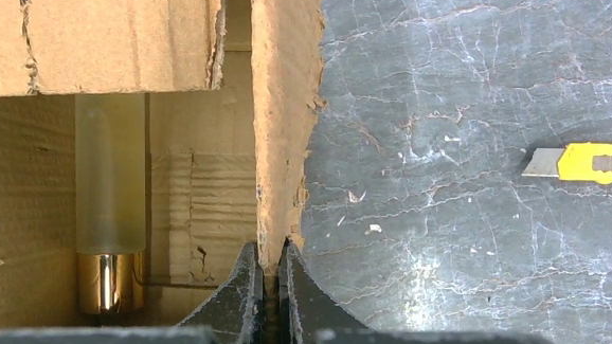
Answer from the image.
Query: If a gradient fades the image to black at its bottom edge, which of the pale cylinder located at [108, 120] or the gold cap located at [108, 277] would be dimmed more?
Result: the gold cap
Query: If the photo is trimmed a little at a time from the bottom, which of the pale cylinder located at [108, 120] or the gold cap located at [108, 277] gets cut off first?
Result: the gold cap
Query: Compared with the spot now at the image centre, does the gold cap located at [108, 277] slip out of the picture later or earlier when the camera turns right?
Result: earlier
